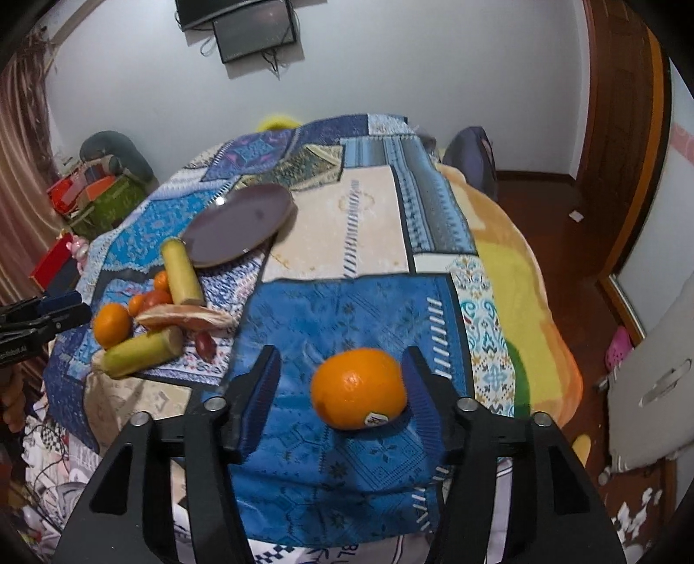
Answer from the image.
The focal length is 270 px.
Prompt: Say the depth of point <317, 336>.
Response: 23.9 cm.

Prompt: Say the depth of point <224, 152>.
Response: 61.6 cm.

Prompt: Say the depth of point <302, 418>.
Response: 18.8 cm.

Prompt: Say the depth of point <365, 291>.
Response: 26.3 cm.

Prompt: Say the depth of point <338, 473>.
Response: 15.6 cm.

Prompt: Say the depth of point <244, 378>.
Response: 8.8 cm.

